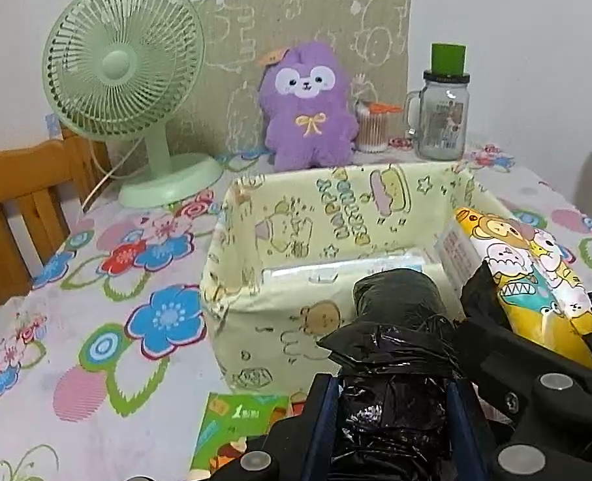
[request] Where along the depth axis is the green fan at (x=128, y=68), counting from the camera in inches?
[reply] 17 inches.
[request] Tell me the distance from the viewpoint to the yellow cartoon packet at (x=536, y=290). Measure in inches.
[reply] 4 inches.
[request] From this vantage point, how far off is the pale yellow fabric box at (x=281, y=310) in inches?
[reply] 8 inches.
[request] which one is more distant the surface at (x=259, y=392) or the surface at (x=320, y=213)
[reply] The surface at (x=320, y=213).
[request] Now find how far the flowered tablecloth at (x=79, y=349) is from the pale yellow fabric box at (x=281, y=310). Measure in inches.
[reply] 9 inches.
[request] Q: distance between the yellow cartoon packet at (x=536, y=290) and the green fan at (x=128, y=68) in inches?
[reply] 19 inches.
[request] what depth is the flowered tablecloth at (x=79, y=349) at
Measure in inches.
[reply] 13 inches.
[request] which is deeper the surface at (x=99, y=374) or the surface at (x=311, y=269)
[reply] The surface at (x=311, y=269).
